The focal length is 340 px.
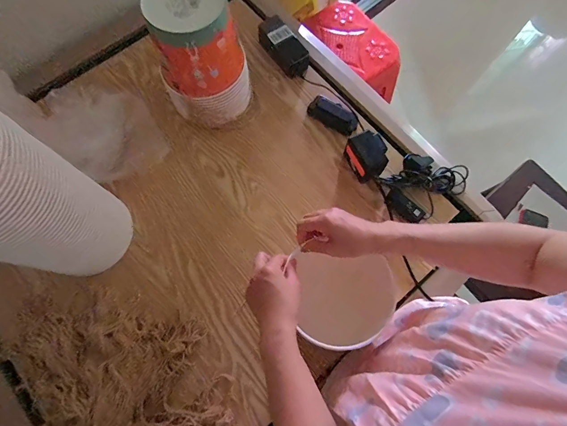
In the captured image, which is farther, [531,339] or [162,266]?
[162,266]

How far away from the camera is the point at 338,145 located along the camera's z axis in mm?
692

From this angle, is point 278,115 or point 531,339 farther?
point 278,115

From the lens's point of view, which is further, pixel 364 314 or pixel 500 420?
pixel 364 314

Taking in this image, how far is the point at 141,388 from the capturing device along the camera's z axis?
0.531 metres

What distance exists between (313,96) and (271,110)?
9.5cm

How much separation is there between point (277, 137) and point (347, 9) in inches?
23.02

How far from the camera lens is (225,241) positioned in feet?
2.101

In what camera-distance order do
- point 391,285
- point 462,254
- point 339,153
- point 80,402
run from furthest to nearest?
point 339,153
point 391,285
point 80,402
point 462,254

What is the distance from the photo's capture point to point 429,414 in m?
0.283

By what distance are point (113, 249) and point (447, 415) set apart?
1.830 ft

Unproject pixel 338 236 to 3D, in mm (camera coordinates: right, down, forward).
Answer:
(78, 34, 480)

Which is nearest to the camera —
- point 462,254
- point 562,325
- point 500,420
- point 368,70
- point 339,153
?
point 500,420

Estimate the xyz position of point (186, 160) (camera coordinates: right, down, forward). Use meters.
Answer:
(-0.193, -0.104, 0.670)

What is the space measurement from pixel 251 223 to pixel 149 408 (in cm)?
34.4

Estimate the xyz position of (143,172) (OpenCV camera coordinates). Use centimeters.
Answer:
(-27.2, -8.0, 65.3)

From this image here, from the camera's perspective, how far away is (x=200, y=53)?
21.01 inches

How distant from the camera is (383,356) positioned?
0.426 m

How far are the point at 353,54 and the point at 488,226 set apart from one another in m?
0.751

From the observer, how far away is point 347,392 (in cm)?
41.6

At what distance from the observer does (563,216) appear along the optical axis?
99.2cm

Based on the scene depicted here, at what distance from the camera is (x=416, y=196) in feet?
2.072

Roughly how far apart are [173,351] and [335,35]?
3.082 ft
